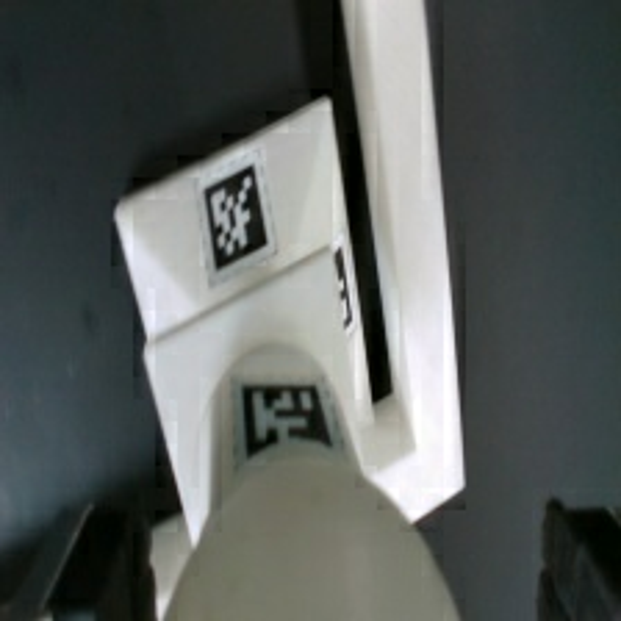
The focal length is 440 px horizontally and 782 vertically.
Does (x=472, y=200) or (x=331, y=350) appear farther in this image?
(x=472, y=200)

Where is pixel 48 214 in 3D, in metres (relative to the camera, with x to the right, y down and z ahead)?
(-0.102, -0.019, 0.167)

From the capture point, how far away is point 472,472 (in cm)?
22.9

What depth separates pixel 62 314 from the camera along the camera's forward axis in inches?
6.91

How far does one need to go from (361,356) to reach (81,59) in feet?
0.404

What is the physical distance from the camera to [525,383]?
0.735 ft

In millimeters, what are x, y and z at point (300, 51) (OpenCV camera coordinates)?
(-6, -56, 172)

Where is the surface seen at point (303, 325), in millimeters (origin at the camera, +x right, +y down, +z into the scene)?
(-3, 3, 124)

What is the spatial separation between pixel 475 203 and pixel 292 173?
0.091 metres

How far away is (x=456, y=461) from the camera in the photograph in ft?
0.617

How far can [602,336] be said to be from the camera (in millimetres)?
227

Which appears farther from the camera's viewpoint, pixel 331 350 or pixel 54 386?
pixel 54 386

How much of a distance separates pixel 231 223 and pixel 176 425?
49 mm

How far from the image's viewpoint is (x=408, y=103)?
150 mm

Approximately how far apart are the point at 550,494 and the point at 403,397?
0.368 ft

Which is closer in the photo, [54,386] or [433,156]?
[433,156]

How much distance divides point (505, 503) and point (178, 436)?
18.6 cm

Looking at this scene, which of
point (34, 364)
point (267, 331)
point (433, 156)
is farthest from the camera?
point (34, 364)

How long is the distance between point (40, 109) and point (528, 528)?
0.848 ft

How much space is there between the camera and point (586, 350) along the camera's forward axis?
0.744 feet

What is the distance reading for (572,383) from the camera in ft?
0.754

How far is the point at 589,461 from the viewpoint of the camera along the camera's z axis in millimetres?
243

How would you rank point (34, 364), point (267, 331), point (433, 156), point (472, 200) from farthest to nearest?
point (472, 200), point (34, 364), point (433, 156), point (267, 331)
